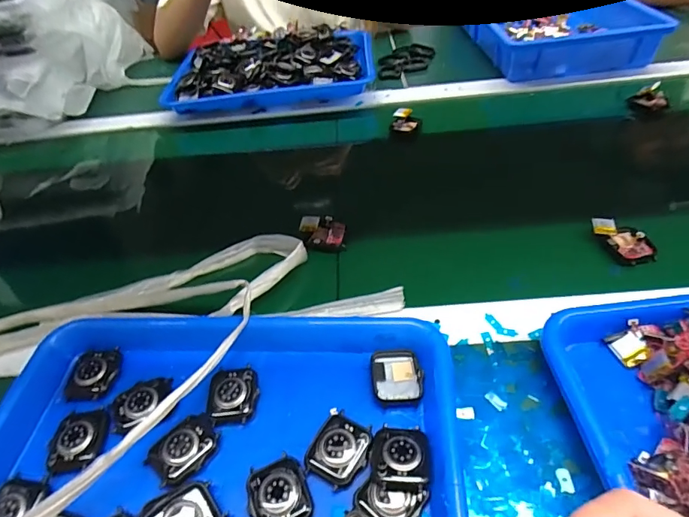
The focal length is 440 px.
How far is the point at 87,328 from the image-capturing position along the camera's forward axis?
37.5cm

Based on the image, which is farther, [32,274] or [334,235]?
[32,274]

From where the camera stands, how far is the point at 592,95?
24.23 inches

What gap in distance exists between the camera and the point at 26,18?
59.7 centimetres

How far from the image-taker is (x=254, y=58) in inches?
26.70

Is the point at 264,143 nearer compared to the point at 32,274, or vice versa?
the point at 264,143

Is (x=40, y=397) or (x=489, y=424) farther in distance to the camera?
(x=40, y=397)

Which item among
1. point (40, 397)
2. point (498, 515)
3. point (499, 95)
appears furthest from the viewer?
point (499, 95)

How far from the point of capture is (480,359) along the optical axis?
1.155ft

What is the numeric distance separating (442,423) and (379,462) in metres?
0.049

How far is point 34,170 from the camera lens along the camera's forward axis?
68.6 centimetres

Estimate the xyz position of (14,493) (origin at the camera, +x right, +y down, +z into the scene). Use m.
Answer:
(-0.227, 0.162, 0.301)

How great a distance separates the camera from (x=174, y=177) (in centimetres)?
218.0

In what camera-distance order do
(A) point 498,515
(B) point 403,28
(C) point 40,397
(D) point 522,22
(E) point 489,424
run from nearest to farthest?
1. (A) point 498,515
2. (E) point 489,424
3. (C) point 40,397
4. (D) point 522,22
5. (B) point 403,28

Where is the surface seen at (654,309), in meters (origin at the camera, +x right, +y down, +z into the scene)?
(0.233, 0.039, 0.329)

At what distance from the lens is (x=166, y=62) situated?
864 mm

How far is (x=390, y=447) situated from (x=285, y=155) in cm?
101.8

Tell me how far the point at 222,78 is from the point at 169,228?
174.3cm

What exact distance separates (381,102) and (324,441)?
52.7 centimetres

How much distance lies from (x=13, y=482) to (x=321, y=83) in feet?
1.912

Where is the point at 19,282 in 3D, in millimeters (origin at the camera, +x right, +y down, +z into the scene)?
(-709, 53, 957)

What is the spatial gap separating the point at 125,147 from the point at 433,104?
57.1 centimetres

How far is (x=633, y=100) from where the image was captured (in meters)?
0.602
